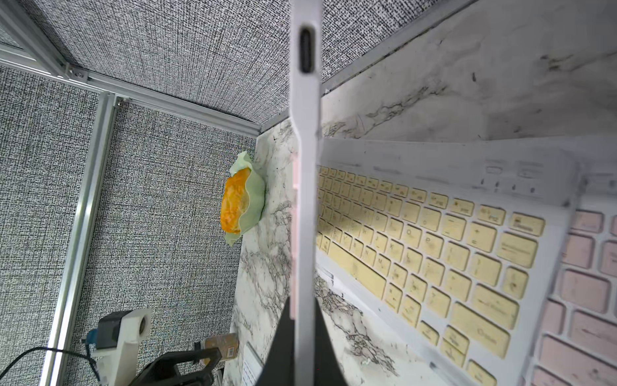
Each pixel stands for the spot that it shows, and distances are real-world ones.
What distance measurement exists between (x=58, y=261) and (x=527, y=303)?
0.85m

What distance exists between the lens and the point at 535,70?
157 millimetres

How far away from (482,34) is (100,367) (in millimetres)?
513

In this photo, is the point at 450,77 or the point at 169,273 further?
the point at 169,273

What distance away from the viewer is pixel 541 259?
12.2 cm

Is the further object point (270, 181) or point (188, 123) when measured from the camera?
point (188, 123)

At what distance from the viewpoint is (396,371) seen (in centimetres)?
21.7

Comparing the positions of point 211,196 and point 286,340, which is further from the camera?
point 211,196

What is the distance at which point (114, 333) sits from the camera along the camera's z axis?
0.873 feet

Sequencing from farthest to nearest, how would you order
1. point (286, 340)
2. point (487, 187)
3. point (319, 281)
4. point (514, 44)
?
point (319, 281) > point (514, 44) > point (487, 187) > point (286, 340)

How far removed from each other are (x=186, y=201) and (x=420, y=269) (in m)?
0.69

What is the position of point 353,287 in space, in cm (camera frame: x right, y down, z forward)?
(4.7, 9.2, 23.7)

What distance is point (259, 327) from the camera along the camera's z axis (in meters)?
0.49

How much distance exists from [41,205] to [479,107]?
0.86 meters

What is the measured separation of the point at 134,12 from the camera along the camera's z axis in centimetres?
33.9

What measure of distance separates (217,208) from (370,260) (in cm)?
62.7

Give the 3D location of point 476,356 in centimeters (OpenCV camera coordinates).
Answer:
(10.3, 9.3, 14.2)

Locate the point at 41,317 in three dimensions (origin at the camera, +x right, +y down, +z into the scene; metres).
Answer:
(-0.642, 0.279, 0.524)

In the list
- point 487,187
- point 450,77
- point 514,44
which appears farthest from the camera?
point 450,77

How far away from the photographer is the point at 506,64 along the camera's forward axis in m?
0.17

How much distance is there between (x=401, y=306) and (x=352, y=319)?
0.341 feet

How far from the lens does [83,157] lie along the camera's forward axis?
552 millimetres

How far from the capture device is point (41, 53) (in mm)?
406
